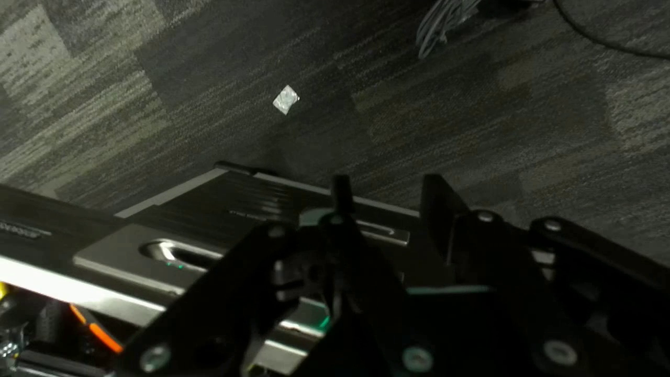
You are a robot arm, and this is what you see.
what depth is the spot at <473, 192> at Roughly 916 mm from the viewpoint.
